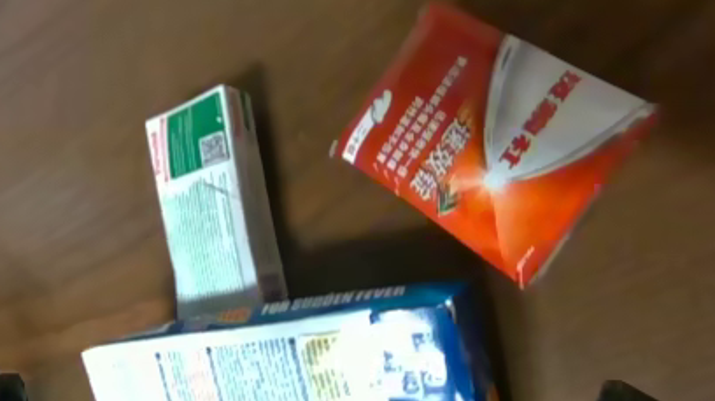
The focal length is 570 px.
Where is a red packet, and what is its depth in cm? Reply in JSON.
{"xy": [495, 133], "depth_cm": 18.9}
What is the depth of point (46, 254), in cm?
35.9
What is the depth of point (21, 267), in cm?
37.1
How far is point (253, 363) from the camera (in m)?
0.213
